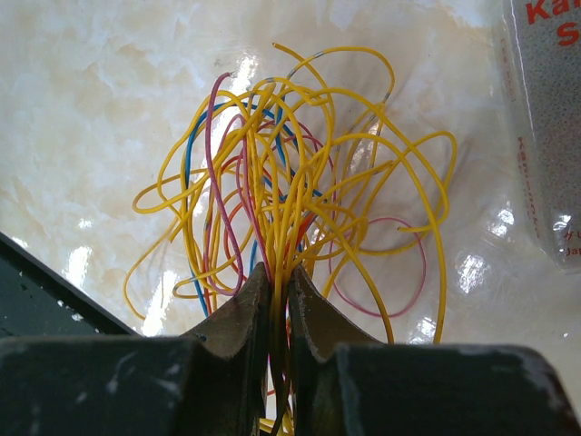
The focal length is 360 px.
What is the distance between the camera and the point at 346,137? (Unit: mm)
About 179 millimeters
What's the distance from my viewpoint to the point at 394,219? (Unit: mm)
About 184 millimeters
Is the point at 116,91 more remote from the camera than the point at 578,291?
Yes
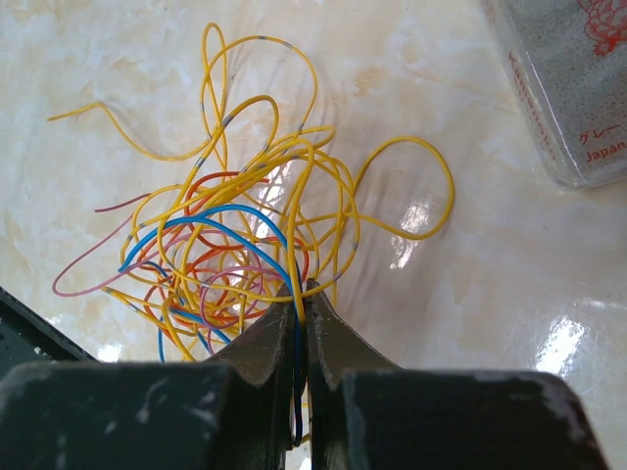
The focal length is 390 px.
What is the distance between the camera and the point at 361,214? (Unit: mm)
About 180 millimeters
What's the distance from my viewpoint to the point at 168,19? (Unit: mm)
About 221 millimeters
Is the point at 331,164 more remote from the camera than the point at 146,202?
No
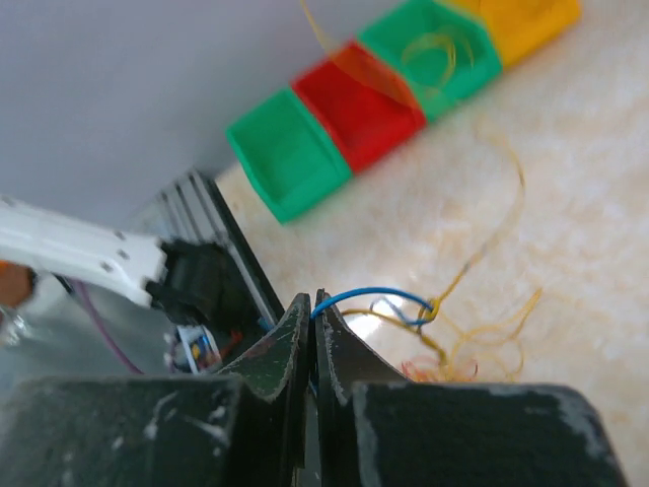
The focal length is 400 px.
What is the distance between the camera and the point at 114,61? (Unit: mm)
About 547 millimeters
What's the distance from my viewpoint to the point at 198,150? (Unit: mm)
About 701 millimeters
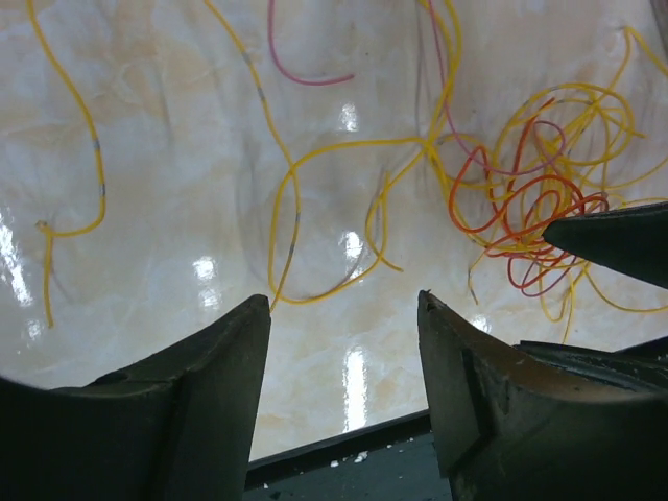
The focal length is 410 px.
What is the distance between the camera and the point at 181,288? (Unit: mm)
About 188 millimeters
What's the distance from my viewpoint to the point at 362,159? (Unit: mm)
About 197 millimeters
